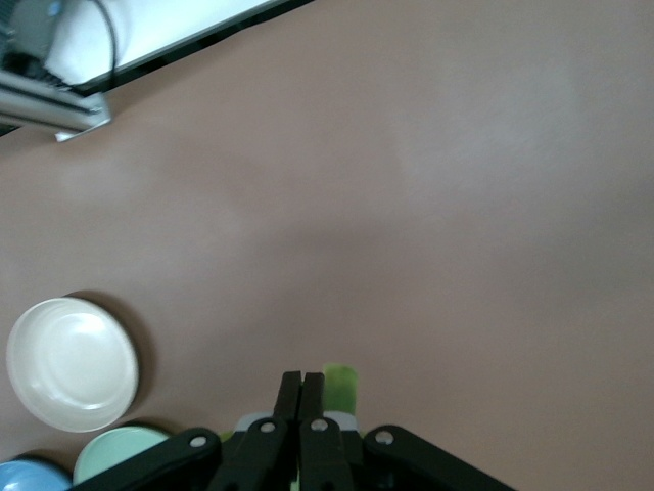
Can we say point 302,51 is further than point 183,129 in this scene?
No

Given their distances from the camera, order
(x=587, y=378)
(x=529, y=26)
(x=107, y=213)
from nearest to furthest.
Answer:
(x=529, y=26), (x=587, y=378), (x=107, y=213)

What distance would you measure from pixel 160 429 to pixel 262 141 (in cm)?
43.9

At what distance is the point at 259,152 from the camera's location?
507mm

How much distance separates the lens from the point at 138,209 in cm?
53.9

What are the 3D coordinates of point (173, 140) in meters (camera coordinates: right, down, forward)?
(-0.207, -0.141, 0.520)

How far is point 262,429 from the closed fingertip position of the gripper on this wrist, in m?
0.050

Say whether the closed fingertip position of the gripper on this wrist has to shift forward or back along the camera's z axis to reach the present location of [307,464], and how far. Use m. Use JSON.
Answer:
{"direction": "back", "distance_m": 0.071}

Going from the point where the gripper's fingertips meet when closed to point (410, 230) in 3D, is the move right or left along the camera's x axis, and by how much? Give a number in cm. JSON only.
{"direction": "right", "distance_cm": 11.1}

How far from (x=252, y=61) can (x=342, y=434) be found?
483 millimetres

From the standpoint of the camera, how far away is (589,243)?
18.42 inches

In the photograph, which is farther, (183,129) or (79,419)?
(79,419)

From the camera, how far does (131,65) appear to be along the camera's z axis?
51.1 cm

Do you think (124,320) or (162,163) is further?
(124,320)

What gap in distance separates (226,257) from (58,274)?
258 millimetres

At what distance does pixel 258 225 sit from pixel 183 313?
16.6 cm

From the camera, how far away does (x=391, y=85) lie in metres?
0.475

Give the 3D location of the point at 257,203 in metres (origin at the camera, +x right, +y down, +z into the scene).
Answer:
(-0.095, -0.057, 0.516)

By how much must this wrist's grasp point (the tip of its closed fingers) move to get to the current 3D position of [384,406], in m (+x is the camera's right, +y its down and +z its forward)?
(0.085, 0.154, 0.364)

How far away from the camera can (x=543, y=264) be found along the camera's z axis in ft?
1.569

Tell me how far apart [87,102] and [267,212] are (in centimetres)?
27.1

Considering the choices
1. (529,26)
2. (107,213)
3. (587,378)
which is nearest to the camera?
(529,26)

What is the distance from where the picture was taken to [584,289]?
0.475 meters

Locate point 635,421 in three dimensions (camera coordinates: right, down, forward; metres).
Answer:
(0.380, 0.217, 0.487)

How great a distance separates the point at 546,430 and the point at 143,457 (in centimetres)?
54.9

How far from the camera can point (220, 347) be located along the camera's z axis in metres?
0.549

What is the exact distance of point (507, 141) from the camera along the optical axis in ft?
1.528
